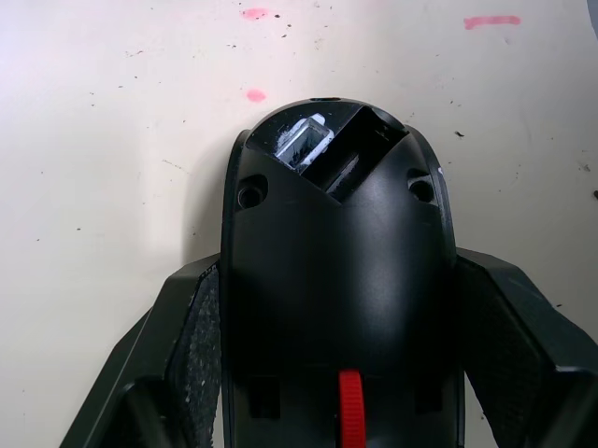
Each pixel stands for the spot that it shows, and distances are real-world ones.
### Please give distance of pixel column 290, row 78 from pixel column 431, row 64.
5.1cm

### Which of pixel column 292, row 416 or pixel column 477, row 23 is the shorter distance from the camera?
pixel column 292, row 416

### So how far away from us is pixel column 290, row 78 in this picture?
12.8cm

### Could you estimate how far pixel column 164, row 247 is from the camera?
10.9cm

### At what distance from the camera does pixel column 511, row 164 appear?
12.1cm

